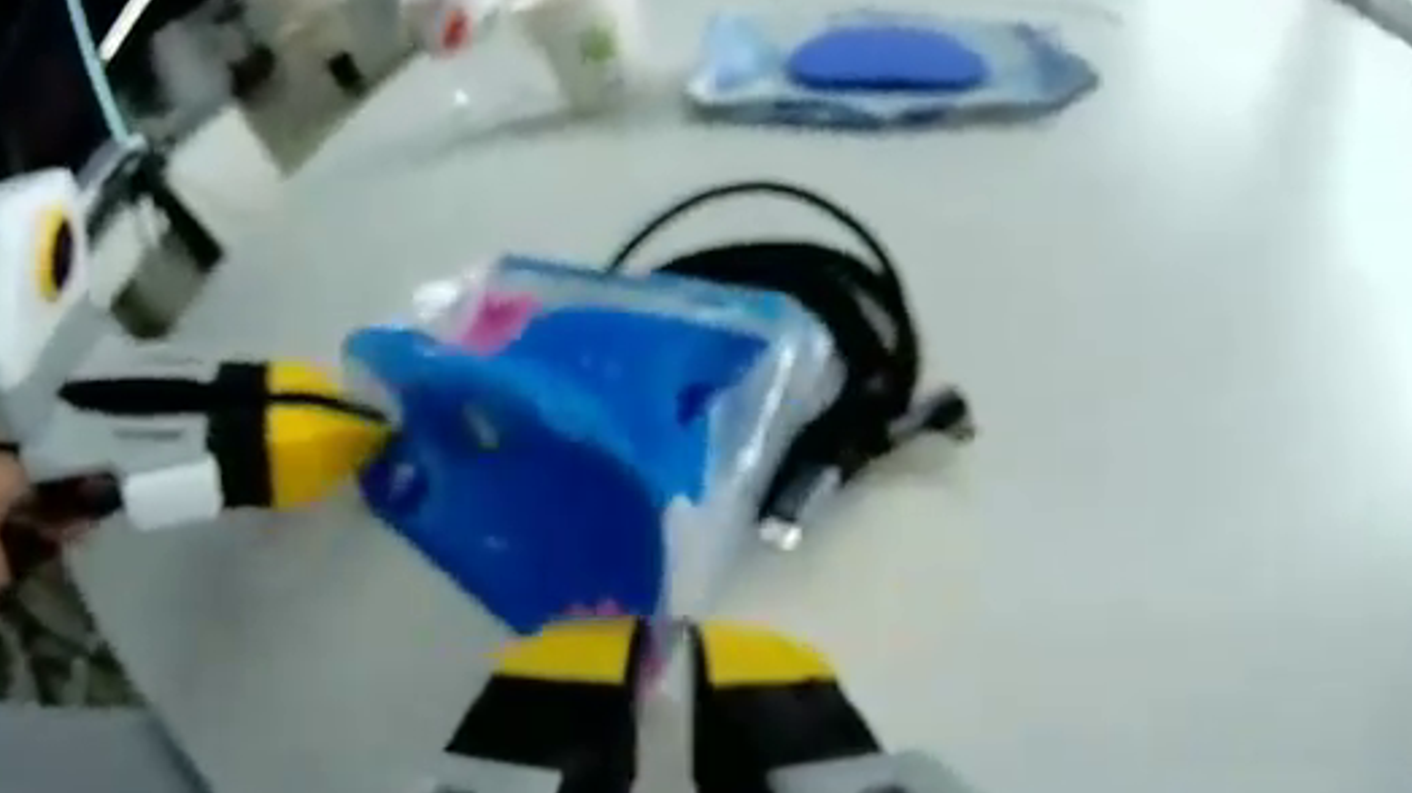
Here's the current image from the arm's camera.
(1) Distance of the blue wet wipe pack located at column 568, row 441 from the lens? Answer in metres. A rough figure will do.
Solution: 0.14 m.
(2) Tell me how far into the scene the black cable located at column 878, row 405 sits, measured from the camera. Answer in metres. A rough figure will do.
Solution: 0.14 m.
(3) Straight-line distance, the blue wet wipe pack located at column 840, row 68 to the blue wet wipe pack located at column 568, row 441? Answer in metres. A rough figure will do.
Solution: 0.24 m.
